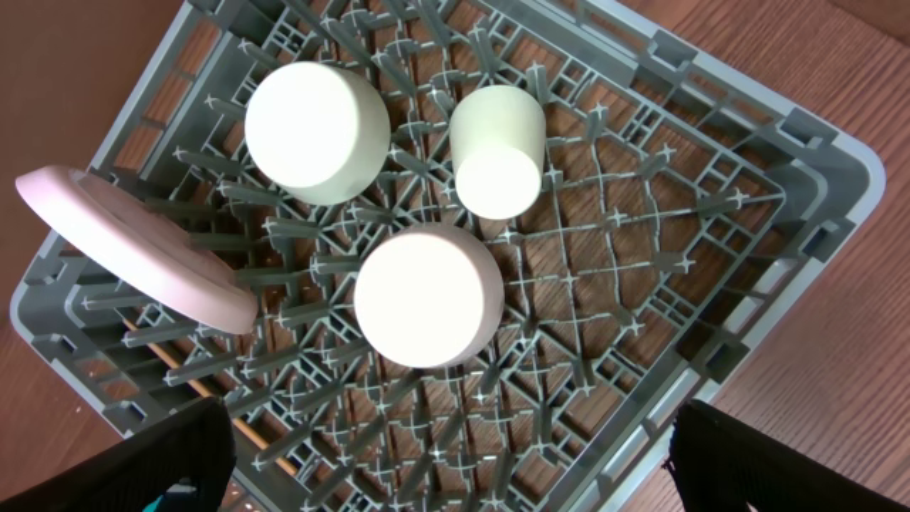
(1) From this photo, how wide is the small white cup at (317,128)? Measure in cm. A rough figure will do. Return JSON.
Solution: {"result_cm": 11}
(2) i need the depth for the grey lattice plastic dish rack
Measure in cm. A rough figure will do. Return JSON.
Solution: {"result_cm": 37}
